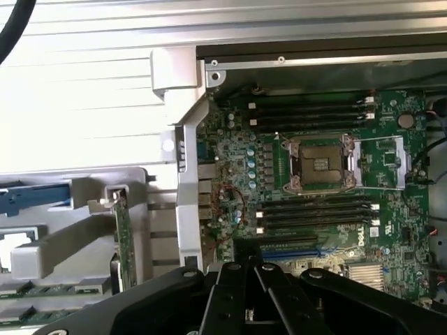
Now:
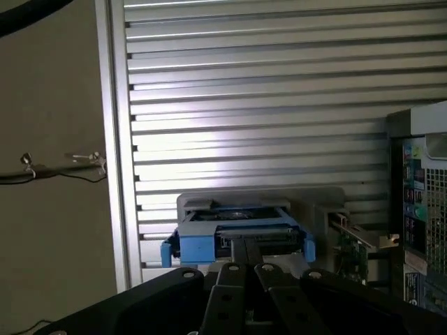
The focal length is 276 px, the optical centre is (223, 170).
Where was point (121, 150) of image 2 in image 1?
out of view
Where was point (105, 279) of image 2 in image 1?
hidden
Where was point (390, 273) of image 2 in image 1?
hidden
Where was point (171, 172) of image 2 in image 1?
out of view
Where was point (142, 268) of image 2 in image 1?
out of view
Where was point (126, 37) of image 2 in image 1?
out of view
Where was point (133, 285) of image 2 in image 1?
out of view
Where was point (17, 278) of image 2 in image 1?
out of view
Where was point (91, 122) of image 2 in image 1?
hidden
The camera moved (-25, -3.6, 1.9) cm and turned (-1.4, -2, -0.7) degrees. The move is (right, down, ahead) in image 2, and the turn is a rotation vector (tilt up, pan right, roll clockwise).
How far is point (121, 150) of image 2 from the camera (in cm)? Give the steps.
Same point in image 1: out of view, so can't triangulate
Depth by eye ≈ 36.7 cm
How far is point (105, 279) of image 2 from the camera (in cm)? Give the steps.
Same point in image 1: hidden, so can't triangulate
Depth by eye ≈ 127.2 cm
